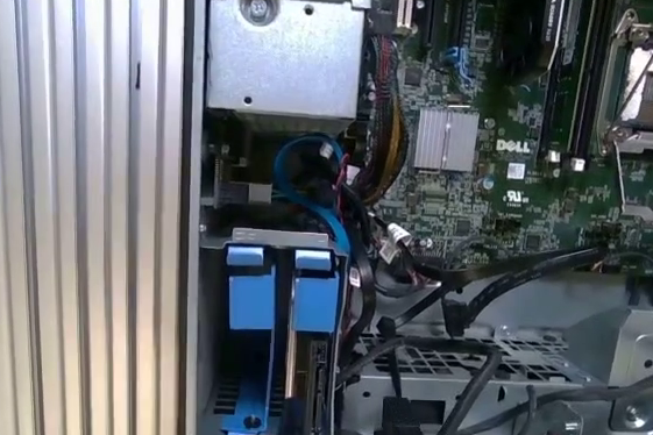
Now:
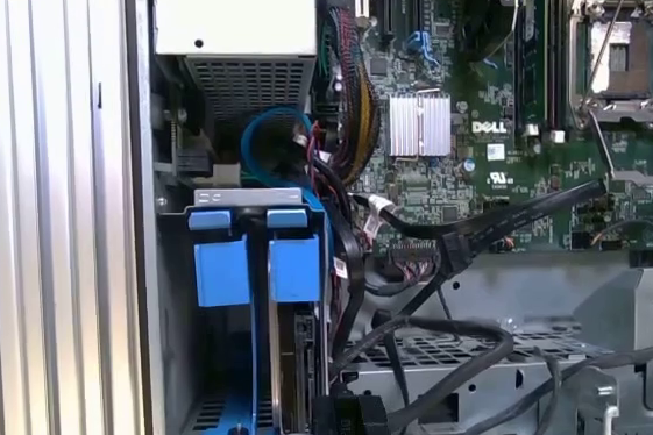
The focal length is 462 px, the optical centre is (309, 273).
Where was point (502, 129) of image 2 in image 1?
[525, 149]
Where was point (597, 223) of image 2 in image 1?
[602, 247]
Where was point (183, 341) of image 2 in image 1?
[209, 339]
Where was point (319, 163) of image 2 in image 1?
[346, 189]
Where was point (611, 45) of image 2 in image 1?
[649, 74]
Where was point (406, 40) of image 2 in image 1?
[444, 52]
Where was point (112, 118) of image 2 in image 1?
[149, 101]
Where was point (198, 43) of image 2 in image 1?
[247, 100]
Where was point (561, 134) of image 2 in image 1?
[581, 162]
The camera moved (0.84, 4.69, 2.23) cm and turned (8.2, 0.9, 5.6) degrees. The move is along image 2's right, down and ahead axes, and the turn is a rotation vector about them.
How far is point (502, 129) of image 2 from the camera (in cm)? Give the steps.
Match in image 1: (525, 149)
Lens distortion: small
Corrected for the turn = (525, 149) rotated by (-8.2, -0.9, -5.6) degrees = (500, 199)
Shift in y = 199 - 129 = 70 px
Pixels from centre = 199 - 273 = -74 px
Depth = (focal length * move down - pixels from centre * move ahead) / shift = (462 * 4.69 - (-74) * 2.23) / 70 = (2166.78 - (-165.02)) / 70 = 2331.8 / 70 = 33.3 cm
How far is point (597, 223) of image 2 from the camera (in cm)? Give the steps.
Match in image 1: (602, 247)
Lens distortion: small
Corrected for the turn = (602, 247) rotated by (-8.2, -0.9, -5.6) degrees = (591, 285)
Shift in y = 285 - 223 = 62 px
Pixels from centre = 285 - 273 = 12 px
Depth = (focal length * move down - pixels from centre * move ahead) / shift = (462 * 4.69 - 12 * 2.23) / 62 = (2166.78 - 26.76) / 62 = 2140.02 / 62 = 34.5 cm
